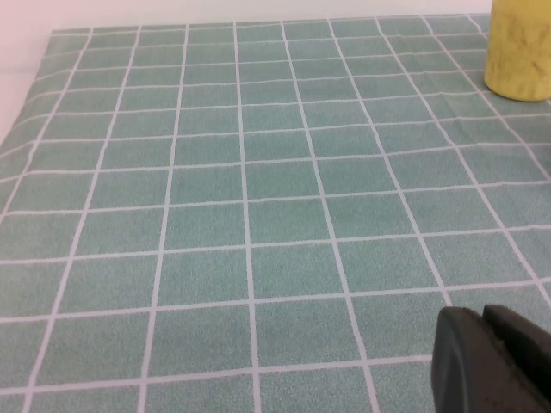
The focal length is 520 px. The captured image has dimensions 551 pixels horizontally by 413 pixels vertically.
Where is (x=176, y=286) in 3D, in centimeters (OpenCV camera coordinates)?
(-5.4, 4.0, 28.0)

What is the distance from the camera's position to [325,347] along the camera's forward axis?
249 millimetres

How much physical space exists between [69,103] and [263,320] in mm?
280

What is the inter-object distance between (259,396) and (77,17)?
0.488 m

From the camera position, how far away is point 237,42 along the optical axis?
0.530 metres

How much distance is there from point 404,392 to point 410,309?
0.161 feet

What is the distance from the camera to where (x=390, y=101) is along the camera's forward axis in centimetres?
43.2

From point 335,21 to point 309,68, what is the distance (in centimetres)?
12.1

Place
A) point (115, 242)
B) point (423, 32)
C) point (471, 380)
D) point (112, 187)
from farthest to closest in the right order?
point (423, 32) → point (112, 187) → point (115, 242) → point (471, 380)

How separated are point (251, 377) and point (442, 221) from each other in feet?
0.509

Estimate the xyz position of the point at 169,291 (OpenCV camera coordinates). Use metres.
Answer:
(-0.057, 0.042, 0.278)

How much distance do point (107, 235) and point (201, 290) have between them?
0.075 m

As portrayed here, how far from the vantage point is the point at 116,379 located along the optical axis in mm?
237

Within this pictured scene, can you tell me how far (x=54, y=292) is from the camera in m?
0.278

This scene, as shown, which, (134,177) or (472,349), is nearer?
(472,349)

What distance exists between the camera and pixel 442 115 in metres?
0.414

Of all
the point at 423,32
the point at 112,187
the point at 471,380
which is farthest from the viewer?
the point at 423,32

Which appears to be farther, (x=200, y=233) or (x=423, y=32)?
(x=423, y=32)

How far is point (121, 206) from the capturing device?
33.3 cm

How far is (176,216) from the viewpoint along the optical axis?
0.326m

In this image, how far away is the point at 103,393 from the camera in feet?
0.760

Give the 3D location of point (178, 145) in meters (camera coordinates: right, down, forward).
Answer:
(-0.073, -0.049, 0.387)

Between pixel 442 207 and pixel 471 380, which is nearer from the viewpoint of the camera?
pixel 471 380
